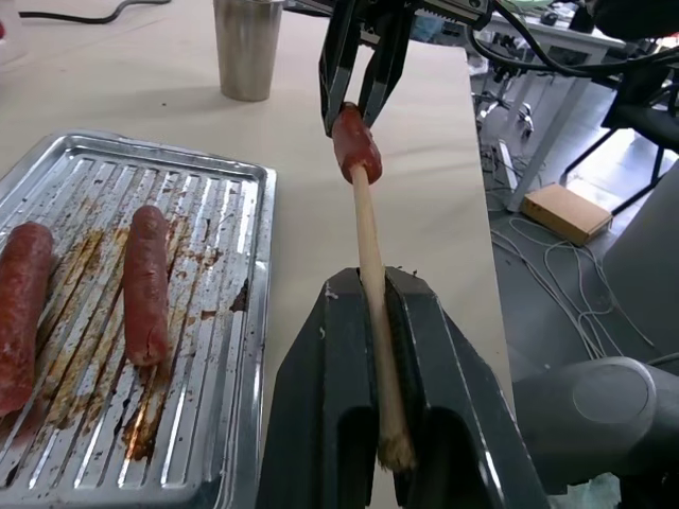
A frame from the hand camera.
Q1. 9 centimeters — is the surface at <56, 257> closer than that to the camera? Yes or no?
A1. No.

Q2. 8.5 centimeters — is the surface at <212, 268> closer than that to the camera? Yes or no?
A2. No.

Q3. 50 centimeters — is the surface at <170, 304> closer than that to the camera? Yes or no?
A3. Yes.

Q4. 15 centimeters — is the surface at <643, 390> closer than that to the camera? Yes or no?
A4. No.

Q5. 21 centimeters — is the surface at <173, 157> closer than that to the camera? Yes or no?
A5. No.

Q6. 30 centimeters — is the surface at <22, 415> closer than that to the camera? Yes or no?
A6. Yes.

